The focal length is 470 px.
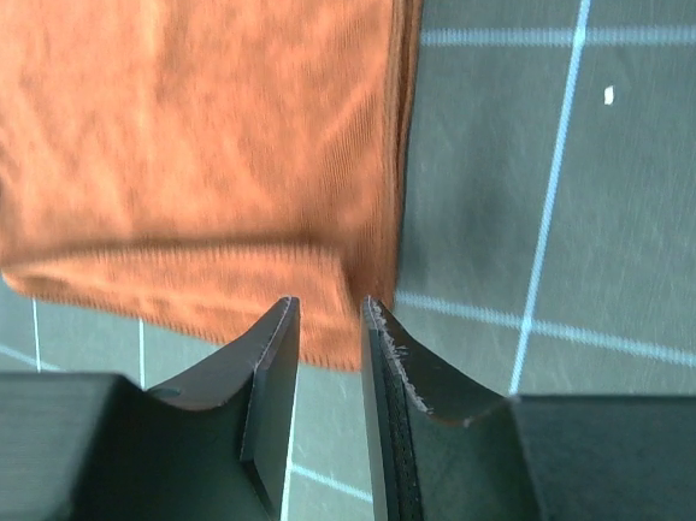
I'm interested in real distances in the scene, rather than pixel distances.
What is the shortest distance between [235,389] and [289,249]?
0.138 metres

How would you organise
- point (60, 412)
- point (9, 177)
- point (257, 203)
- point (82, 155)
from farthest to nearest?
1. point (9, 177)
2. point (82, 155)
3. point (257, 203)
4. point (60, 412)

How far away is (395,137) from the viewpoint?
0.194 metres

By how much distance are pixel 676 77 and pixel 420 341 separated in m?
0.136

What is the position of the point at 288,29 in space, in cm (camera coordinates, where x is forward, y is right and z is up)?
(20.8, -2.7, 10.3)

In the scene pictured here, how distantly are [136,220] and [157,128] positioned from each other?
0.054 m

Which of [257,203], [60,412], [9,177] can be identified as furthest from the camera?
[9,177]

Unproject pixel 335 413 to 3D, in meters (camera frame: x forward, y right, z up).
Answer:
(0.238, -0.007, -0.077)

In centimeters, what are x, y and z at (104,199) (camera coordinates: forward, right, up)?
(27.0, -14.3, 3.6)

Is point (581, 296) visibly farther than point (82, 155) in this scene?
No

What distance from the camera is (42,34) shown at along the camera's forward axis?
0.265 m

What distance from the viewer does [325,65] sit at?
0.672 ft

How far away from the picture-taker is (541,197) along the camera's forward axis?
0.595 feet

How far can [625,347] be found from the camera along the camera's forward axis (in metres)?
0.179

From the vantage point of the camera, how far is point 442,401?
7.2 cm

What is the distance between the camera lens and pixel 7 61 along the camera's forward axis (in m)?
0.282

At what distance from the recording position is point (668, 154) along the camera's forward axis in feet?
0.533

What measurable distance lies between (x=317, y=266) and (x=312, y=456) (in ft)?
0.372

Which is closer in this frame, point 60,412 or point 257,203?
point 60,412

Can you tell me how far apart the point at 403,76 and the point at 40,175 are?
0.238m

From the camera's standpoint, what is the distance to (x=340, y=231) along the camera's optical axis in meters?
0.215

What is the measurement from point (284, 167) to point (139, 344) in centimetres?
15.5

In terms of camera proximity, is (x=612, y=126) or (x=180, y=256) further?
(x=180, y=256)
